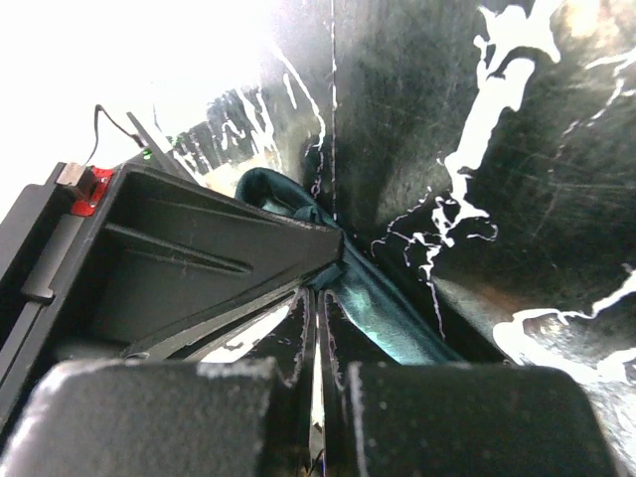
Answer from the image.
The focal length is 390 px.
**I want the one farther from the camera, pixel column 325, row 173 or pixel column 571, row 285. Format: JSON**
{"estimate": "pixel column 325, row 173"}

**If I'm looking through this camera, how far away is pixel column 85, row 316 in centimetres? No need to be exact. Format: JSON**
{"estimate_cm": 11}

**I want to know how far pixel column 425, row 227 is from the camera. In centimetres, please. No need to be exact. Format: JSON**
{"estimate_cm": 10}

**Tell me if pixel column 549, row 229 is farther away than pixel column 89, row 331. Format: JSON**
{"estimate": false}

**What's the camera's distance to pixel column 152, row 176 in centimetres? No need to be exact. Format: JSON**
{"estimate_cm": 13}

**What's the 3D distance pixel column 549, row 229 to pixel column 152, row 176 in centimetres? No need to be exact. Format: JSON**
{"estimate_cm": 11}

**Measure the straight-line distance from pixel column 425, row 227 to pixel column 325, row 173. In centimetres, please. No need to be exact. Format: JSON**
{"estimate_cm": 5}

